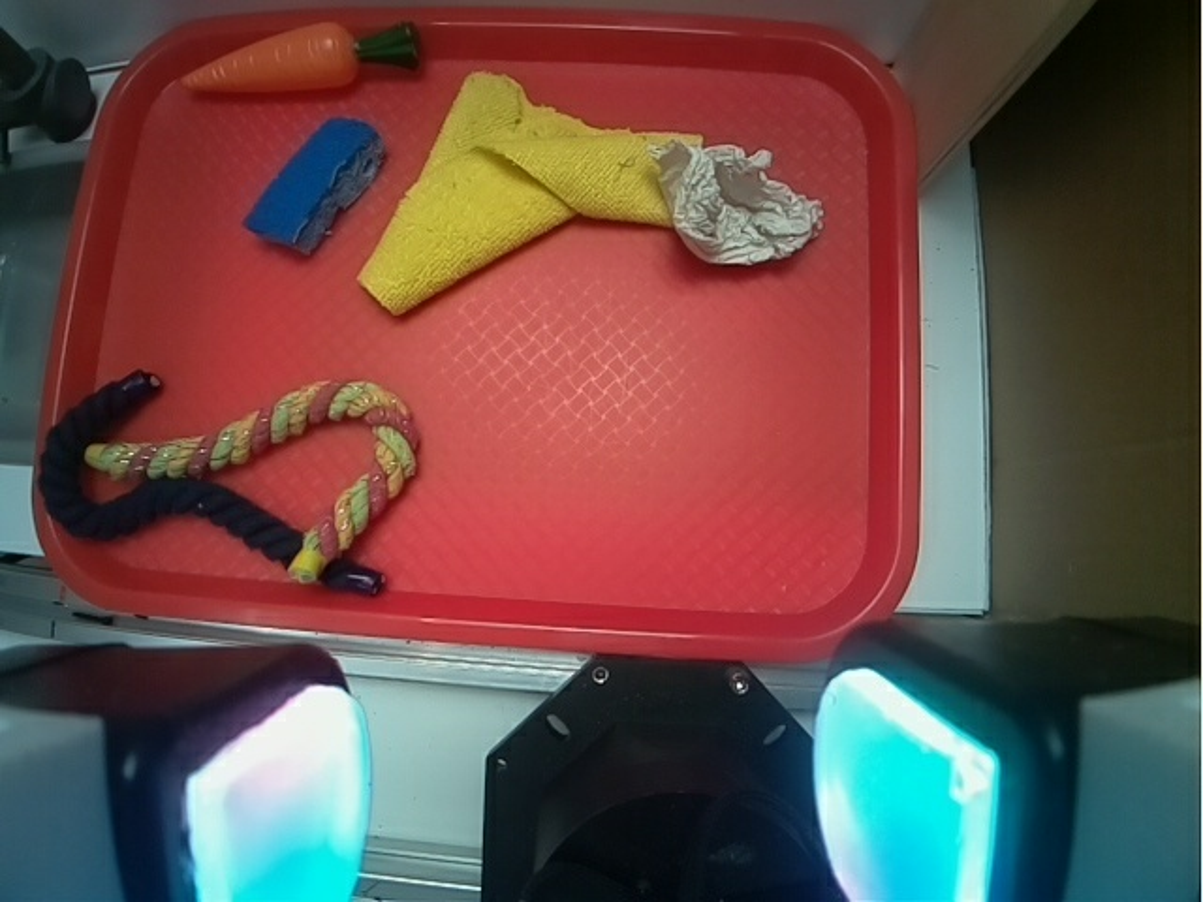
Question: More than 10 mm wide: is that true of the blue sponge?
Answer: Yes

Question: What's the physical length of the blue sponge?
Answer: Probably 74 mm.

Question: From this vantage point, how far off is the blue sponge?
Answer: Maybe 287 mm.

